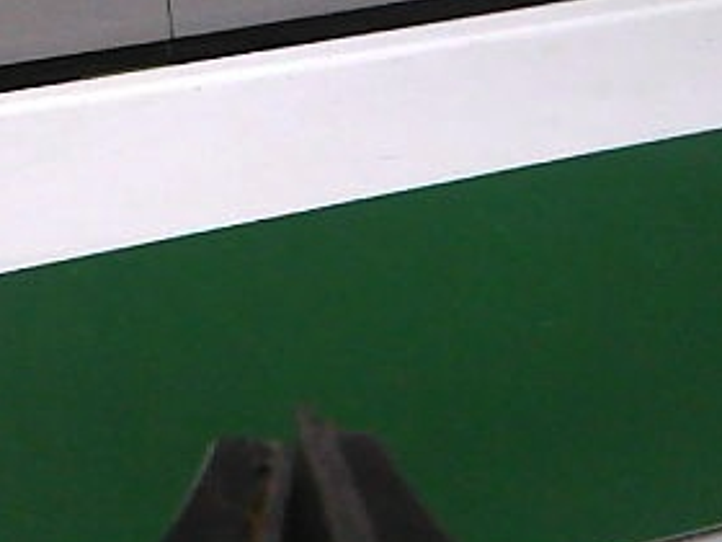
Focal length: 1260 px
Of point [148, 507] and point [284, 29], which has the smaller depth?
point [148, 507]

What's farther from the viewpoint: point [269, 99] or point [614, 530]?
point [269, 99]

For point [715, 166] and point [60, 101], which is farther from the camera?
point [60, 101]

